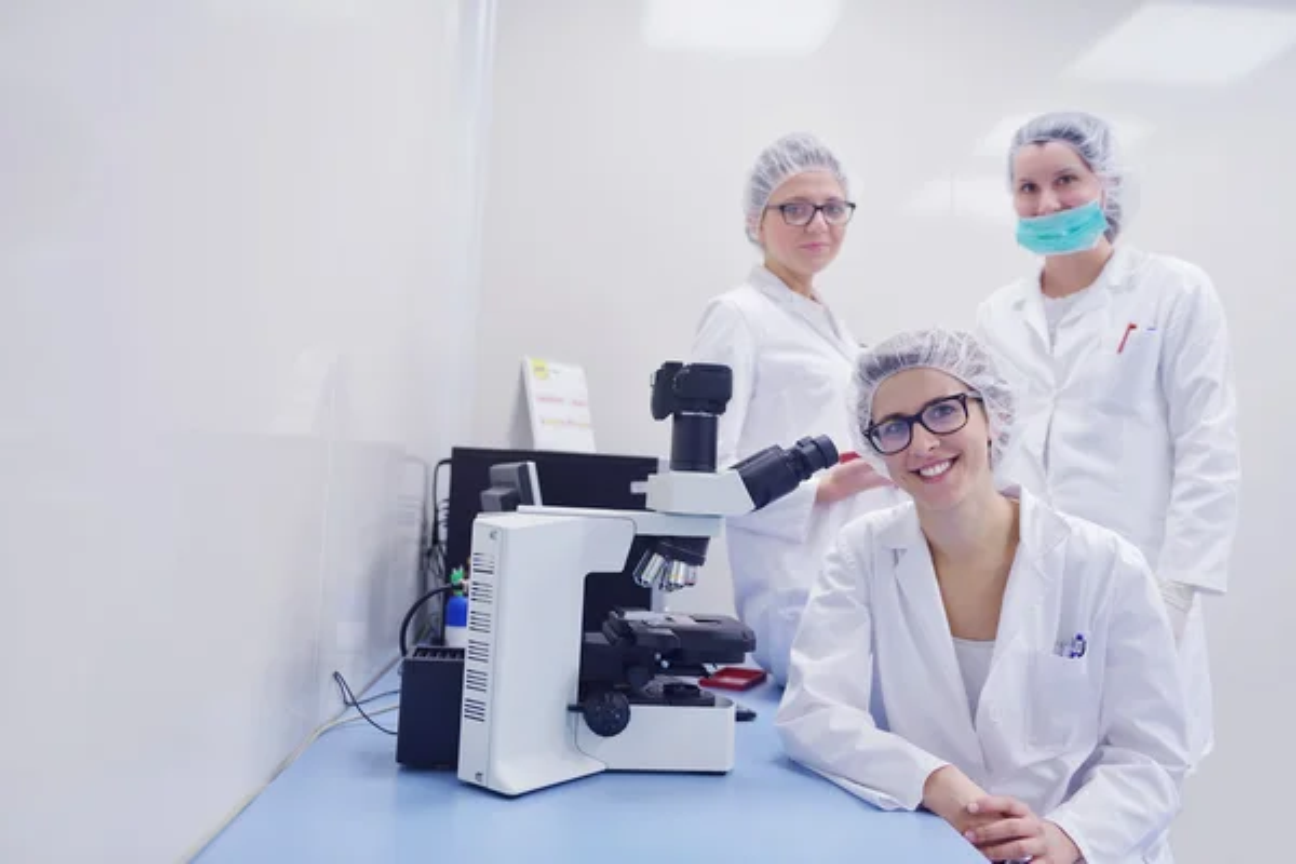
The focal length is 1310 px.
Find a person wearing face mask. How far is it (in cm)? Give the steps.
Position in the image: (1122, 379)
Edges: (1037, 119), (1212, 741)
Span in the image = √((1212 - 1037)² + (741 - 119)²) = 646 px
Actual span ≈ 109.6 cm
Distance from the camera = focal length × actual span / span in the image = 1310 × 109.6 / 646 = 222.3 cm
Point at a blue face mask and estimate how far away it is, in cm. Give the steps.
Position in the image: (1063, 230)
Edges: (1018, 240), (1107, 221)
Span in the image = √((1107 - 1018)² + (240 - 221)²) = 91 px
Actual span ≈ 15.5 cm
Distance from the camera = focal length × actual span / span in the image = 1310 × 15.5 / 91 = 223.1 cm
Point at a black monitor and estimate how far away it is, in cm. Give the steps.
Position in the image: (556, 493)
Edges: (450, 469), (649, 543)
Span in the image = √((649 - 450)² + (543 - 469)²) = 212 px
Actual span ≈ 34.2 cm
Distance from the camera = focal length × actual span / span in the image = 1310 × 34.2 / 212 = 211.3 cm
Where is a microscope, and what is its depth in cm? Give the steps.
Position in the image: (636, 653)
Edges: (502, 791), (731, 372)
Span in the image = √((731 - 502)² + (791 - 372)²) = 477 px
Actual span ≈ 55.1 cm
Distance from the camera = focal length × actual span / span in the image = 1310 × 55.1 / 477 = 151.3 cm
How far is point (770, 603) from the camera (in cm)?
212.2
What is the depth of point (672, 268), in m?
2.908
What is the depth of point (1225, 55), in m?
2.981
